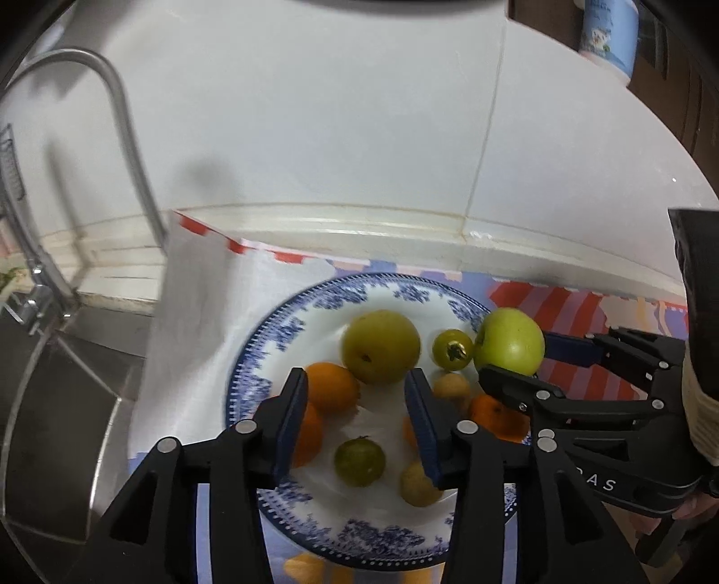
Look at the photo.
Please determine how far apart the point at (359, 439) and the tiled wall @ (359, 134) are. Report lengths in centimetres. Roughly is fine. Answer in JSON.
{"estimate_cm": 21}
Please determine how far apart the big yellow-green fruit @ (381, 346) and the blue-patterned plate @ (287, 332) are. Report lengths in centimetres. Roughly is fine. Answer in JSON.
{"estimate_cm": 8}
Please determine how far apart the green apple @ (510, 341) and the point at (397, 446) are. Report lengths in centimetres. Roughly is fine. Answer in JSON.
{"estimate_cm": 9}
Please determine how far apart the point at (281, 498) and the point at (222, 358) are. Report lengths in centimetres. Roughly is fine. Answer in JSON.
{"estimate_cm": 12}
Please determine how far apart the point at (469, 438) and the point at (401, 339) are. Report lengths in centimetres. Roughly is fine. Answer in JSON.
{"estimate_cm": 9}
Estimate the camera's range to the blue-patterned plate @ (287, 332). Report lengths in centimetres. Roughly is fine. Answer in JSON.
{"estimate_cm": 20}
